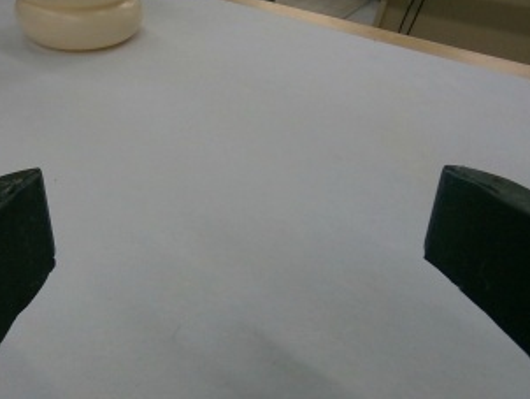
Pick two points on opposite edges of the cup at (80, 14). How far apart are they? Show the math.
Actual size ≈ 9.5 cm
Edges: (16, 14), (141, 14)
Apparent size = 141 − 16 = 125 px
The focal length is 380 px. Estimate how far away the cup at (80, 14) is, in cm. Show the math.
Depth = focal length × actual size ÷ apparent size = 380 × 9.5 ÷ 125 = 28.9 cm
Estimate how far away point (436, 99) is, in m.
0.272
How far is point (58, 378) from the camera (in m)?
0.120
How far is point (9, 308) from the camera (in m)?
0.072
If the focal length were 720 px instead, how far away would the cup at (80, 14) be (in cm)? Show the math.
Depth = focal length × actual size ÷ apparent size = 720 × 9.5 ÷ 125 = 54.7 cm
